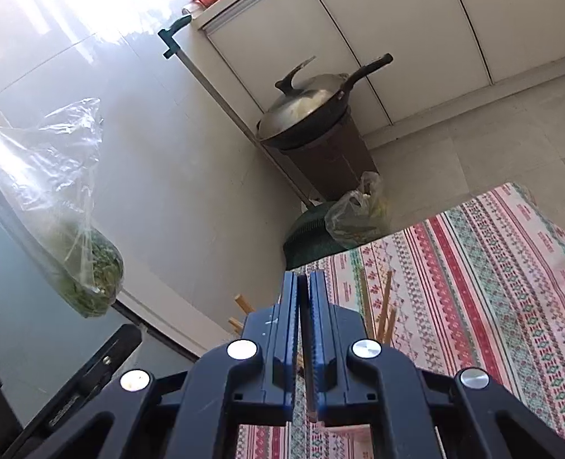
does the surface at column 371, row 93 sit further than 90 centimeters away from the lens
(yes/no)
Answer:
yes
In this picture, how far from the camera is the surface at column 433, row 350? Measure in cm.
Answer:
39.3 centimeters
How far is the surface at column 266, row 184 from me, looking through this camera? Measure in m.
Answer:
1.108 meters
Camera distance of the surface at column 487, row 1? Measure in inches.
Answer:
29.2 inches
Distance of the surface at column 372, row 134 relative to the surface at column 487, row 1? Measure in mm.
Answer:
644 millimeters
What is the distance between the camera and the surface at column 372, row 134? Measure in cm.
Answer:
120.3 centimeters
